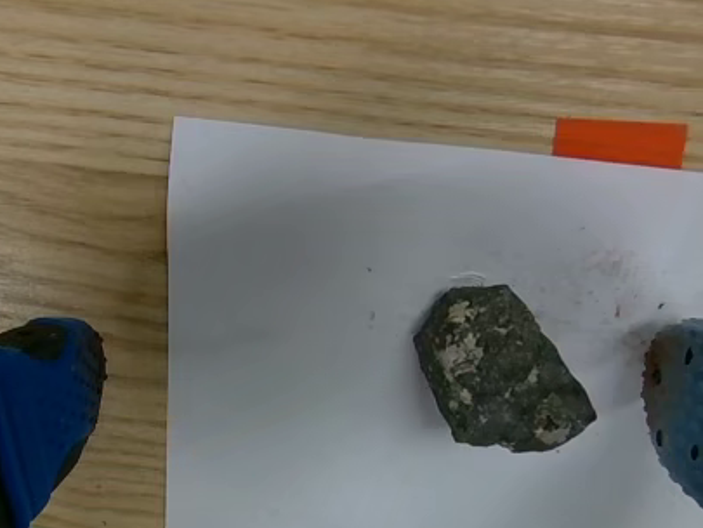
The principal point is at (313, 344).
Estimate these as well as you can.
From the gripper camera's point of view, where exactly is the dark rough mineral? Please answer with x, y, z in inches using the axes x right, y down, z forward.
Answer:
1.2, 0.3, 4.1
